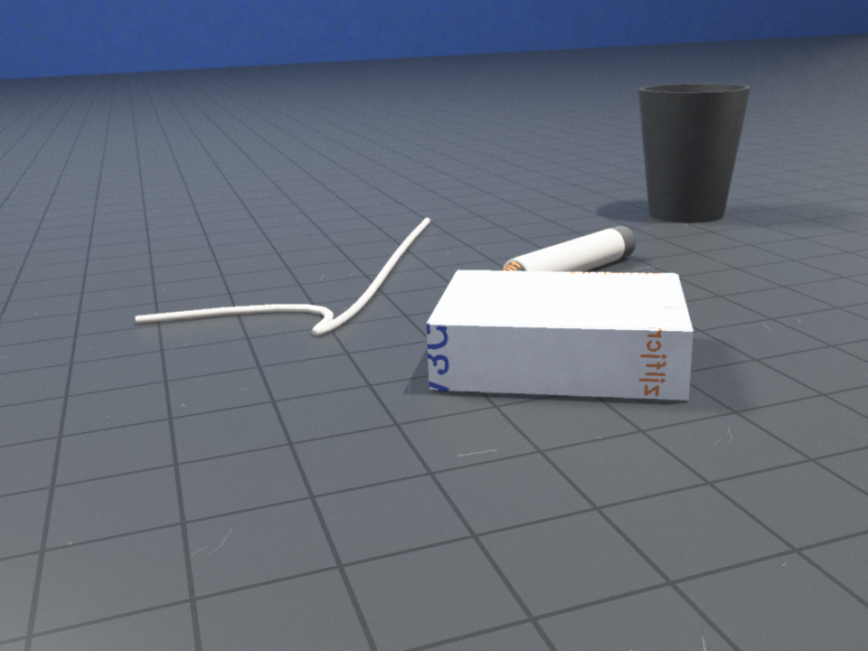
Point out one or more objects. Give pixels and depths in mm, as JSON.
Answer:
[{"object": "box", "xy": [561, 335], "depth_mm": 316}, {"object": "cup", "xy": [691, 147], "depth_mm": 555}]

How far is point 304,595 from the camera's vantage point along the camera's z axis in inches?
8.55

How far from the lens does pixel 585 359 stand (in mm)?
317

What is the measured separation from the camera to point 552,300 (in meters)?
0.34

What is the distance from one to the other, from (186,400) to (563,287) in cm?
15.6

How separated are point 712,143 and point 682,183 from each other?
1.24 inches

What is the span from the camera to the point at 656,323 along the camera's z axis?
313 mm

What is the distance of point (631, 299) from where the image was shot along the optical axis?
340 millimetres

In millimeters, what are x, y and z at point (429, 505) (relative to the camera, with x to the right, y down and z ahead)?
(-1, 53, 255)

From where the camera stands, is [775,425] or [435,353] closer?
[775,425]

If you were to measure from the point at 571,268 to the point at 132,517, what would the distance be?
0.898 ft

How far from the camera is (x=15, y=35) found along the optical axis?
2.81 metres

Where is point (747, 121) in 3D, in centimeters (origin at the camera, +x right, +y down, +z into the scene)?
(38.6, -25.1, 107.2)

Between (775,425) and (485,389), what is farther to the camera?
(485,389)

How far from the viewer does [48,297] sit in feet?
1.55

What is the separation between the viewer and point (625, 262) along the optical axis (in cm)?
49.3

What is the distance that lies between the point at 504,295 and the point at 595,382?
0.06m

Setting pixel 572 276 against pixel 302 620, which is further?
pixel 572 276
